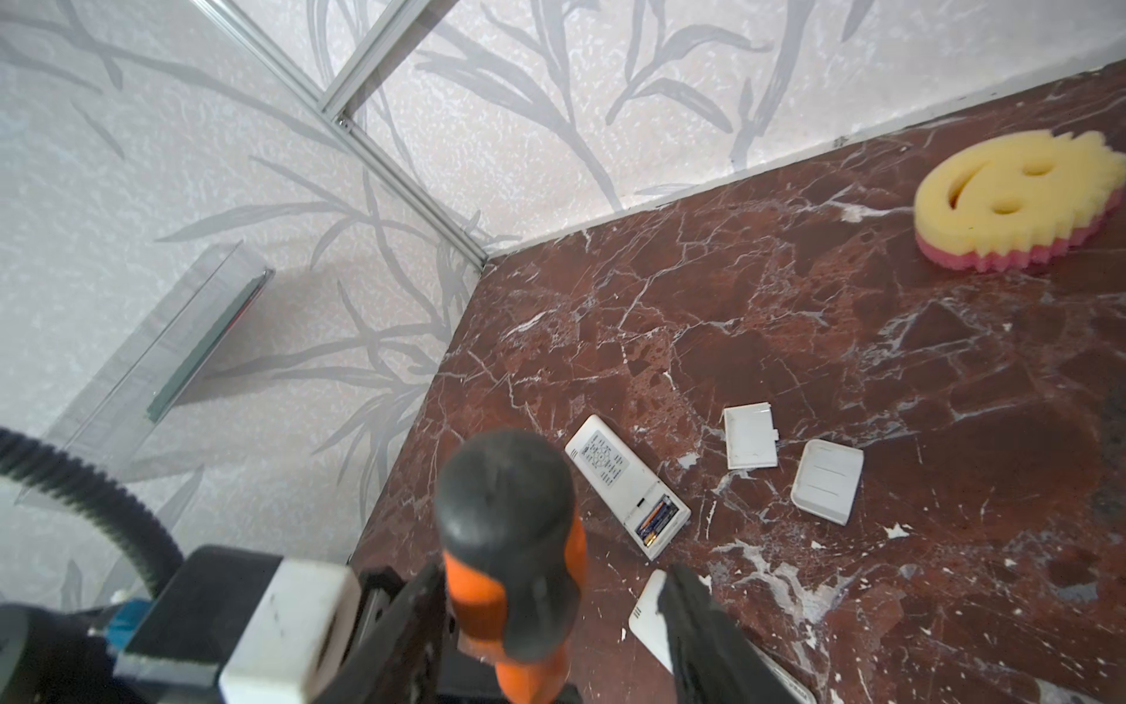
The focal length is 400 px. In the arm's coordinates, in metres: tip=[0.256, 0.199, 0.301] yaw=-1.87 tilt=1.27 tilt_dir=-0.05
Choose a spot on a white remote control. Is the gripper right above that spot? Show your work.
White remote control: pixel (603, 464)
Going straight down, the gripper lands at: (812, 670)
Gap right in the picture ≈ -0.133 m
Gap up in the picture ≈ 0.176 m
Picture right, in the arm's axes = (cos(yaw), sin(yaw)) = (cos(-1.87), sin(-1.87)) = (-0.295, -0.956)
Picture up, in the arm's axes = (-sin(yaw), cos(yaw)) = (0.956, -0.295)
Move = gap right × picture right + gap up × picture up = -0.133 × (-0.295, -0.956) + 0.176 × (0.956, -0.295) = (0.207, 0.075) m
New position = tip + move = (0.256, 0.199) + (0.207, 0.075) = (0.463, 0.274) m
Length of the move = √(0.207² + 0.075²) = 0.220 m
Lined up (within 0.02 m)? 0.220 ≥ 0.02, so no
